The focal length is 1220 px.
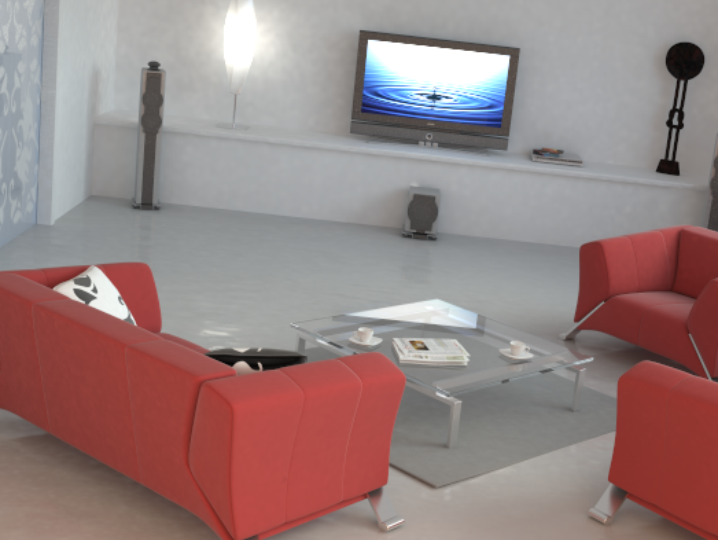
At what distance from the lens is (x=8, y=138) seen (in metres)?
8.33

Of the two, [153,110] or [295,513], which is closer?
[295,513]

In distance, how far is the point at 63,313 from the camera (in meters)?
4.76

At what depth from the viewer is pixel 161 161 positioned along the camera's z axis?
1020 centimetres

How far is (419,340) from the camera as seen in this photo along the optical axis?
6.21 meters

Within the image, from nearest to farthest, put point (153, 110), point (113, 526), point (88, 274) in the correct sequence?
point (113, 526)
point (88, 274)
point (153, 110)

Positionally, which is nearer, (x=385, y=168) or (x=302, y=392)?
(x=302, y=392)

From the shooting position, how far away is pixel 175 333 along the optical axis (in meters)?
7.00

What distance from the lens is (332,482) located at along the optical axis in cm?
468

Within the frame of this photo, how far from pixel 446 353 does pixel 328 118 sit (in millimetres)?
4956

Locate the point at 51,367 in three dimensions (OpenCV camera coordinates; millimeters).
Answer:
(-1207, 383, 4901)

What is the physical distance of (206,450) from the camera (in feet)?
14.1

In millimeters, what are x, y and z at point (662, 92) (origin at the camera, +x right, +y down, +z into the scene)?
(2638, -1541, 10420)

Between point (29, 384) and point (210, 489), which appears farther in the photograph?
point (29, 384)

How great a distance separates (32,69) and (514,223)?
4.01 metres

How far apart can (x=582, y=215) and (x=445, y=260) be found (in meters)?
1.52

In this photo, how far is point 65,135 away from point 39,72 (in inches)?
25.4

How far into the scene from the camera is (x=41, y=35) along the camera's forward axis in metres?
8.79

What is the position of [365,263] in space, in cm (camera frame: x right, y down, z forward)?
(5, -5, 897)

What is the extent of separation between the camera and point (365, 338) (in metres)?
6.15

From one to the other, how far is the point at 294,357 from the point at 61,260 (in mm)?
4043

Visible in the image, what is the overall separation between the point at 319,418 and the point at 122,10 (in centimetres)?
688

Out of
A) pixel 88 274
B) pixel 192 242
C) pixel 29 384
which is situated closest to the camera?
pixel 29 384
